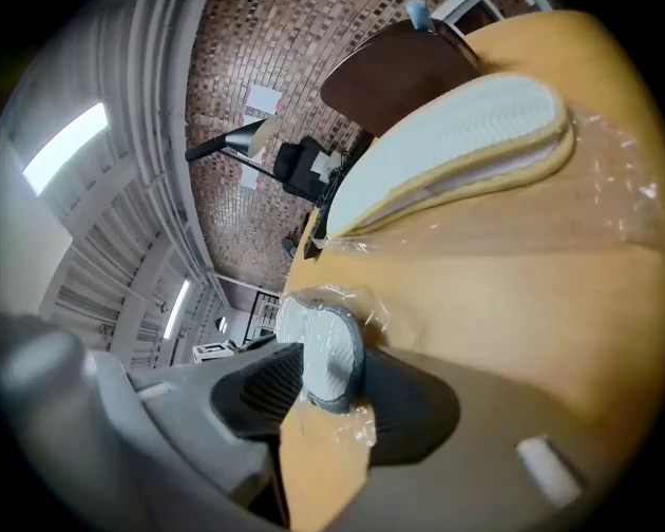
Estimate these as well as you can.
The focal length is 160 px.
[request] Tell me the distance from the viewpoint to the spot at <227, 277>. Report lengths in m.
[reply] 4.01 m
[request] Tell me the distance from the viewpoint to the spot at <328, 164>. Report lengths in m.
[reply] 0.45 m
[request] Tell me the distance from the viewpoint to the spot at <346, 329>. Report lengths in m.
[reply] 0.11 m
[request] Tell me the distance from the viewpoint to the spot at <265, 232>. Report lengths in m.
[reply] 2.44 m
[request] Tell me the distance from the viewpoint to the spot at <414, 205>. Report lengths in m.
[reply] 0.11 m
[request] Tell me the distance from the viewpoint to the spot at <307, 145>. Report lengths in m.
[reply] 1.06 m
